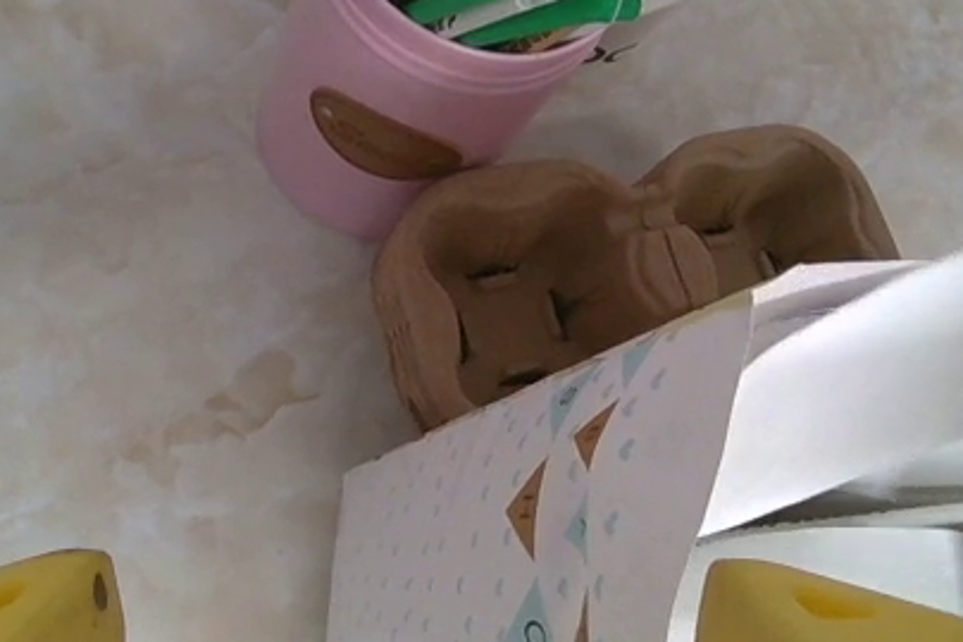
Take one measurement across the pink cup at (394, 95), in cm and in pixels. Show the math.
Actual size: about 8.9 cm
Opposite edges: (283, 40), (503, 149)
Size in pixels = sqrt((503 - 283)^2 + (149 - 40)^2) = 246 px
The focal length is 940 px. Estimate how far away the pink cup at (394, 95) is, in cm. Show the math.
Distance = focal length * actual size / size in pixels = 940 * 8.9 / 246 = 34.0 cm
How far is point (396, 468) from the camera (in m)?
0.291
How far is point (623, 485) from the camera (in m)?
0.144
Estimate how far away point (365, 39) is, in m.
0.291
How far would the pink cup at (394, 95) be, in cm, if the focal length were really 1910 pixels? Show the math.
Distance = focal length * actual size / size in pixels = 1910 * 8.9 / 246 = 69.1 cm
